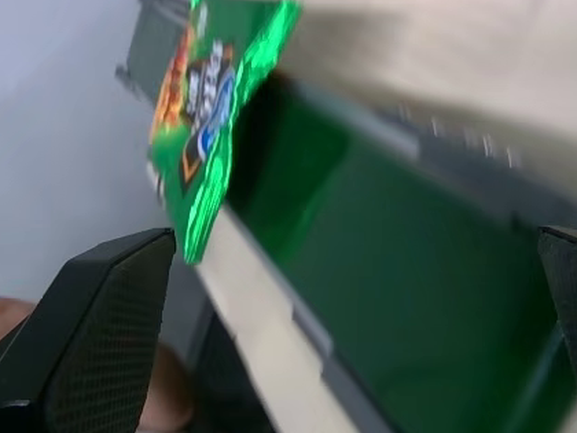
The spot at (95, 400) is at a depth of 6.9 cm.
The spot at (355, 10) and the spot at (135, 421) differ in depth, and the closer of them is the spot at (135, 421).
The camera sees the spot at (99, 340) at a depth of 7.0 cm.
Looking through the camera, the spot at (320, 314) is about 21.8 cm away.
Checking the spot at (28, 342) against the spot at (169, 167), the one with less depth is the spot at (28, 342).
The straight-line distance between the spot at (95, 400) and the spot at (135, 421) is 1.5 cm.
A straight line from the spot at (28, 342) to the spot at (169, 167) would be 30.1 cm long.
